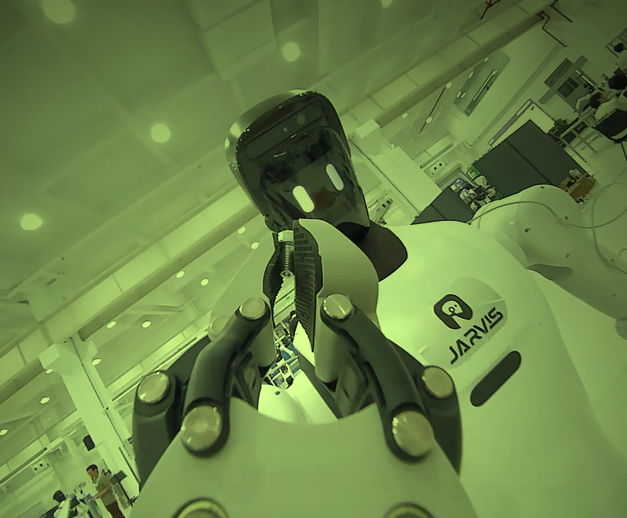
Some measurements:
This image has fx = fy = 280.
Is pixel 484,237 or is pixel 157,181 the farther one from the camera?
Pixel 157,181 is further.
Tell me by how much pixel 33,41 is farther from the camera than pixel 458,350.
Estimated 1536 mm.
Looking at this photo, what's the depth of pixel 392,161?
I'd say 4565 mm.
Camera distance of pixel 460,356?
The depth is 258 mm.
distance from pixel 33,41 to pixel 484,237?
I'd say 3202 mm.
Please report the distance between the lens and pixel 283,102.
Pixel 283,102 sits about 312 mm away.
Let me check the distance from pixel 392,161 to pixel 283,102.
My estimate is 4675 mm.
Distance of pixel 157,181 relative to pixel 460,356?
Estimated: 4223 mm.
